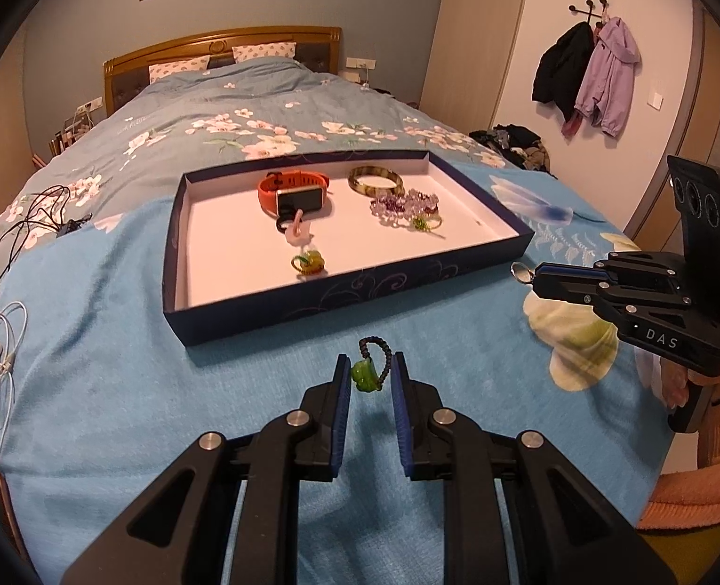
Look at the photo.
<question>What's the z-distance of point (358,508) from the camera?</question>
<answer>11 centimetres</answer>
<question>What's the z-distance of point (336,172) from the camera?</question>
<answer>31 centimetres</answer>
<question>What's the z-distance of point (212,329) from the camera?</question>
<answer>15 centimetres</answer>
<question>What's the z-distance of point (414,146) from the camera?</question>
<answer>69 centimetres</answer>
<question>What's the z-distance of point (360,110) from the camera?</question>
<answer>94 centimetres</answer>
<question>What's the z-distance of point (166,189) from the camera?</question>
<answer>37 centimetres</answer>
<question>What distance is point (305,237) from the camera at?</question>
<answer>23 centimetres</answer>
